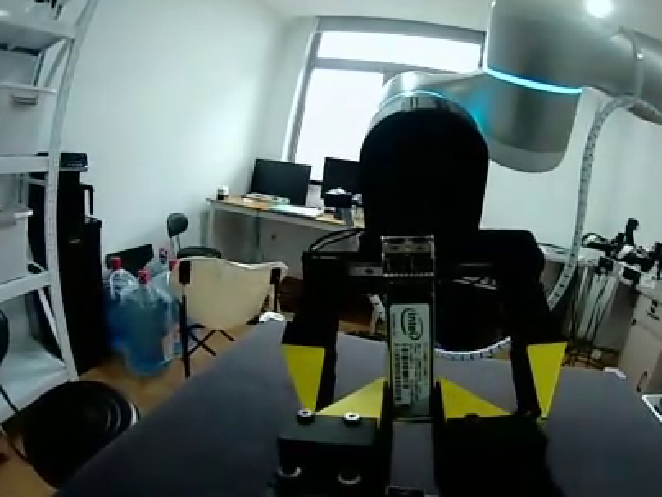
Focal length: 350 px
Prompt: Using depth, how far is the point at (372, 51) from the point at (264, 200)?
Response: 1.71 m.

Prompt: what's the real distance the point at (235, 268) to the point at (574, 161)
Response: 2.70 m.

Prompt: Tell me the distance from the viewpoint to the point at (574, 161).
Response: 2.30 m.

Prompt: Report the point-to-point distance between the point at (551, 143) and the point at (410, 474).
Response: 0.35 m.

Prompt: Depth to the point at (410, 474), please.
Response: 0.28 m.

Prompt: whats closer to the camera the point at (372, 51) or the point at (566, 171)
Response: The point at (566, 171).

